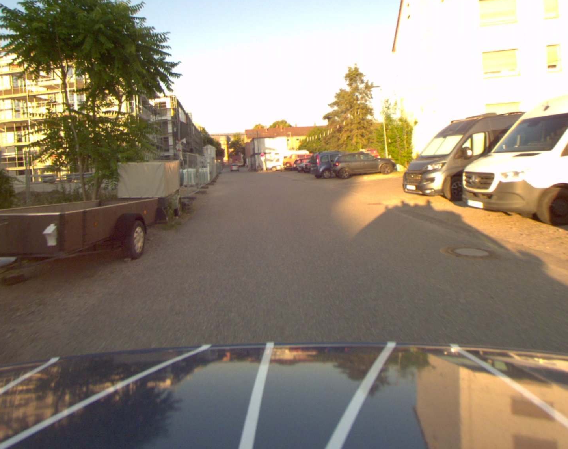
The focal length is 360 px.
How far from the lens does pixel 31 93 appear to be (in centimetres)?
2699

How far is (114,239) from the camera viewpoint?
5.44 meters

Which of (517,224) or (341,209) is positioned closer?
(517,224)

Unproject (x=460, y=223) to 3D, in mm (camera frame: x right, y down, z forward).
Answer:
(4029, -67, 8486)

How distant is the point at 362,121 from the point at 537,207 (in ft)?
215

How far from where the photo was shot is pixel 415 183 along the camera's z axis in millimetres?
11195

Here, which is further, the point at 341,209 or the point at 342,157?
the point at 342,157

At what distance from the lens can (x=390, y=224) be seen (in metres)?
8.74

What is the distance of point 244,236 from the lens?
809 cm

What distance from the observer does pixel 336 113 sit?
252 ft

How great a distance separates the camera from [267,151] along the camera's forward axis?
6139 cm

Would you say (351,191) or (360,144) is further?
(360,144)

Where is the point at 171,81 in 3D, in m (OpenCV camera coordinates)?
(-3.40, -4.31, 10.15)

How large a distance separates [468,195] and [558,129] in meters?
2.66

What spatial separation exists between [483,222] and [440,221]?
0.90m

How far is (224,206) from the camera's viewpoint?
13195 millimetres

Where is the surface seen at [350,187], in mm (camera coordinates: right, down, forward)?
(3282, -1907, 17765)

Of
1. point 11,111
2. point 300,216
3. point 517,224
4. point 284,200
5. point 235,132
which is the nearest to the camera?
point 517,224

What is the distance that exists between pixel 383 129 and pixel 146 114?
87.0ft

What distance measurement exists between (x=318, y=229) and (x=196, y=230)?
9.95ft

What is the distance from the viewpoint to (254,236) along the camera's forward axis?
8.04 meters

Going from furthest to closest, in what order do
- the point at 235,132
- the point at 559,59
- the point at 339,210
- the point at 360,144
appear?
1. the point at 360,144
2. the point at 235,132
3. the point at 559,59
4. the point at 339,210

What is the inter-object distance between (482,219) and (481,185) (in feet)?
5.18
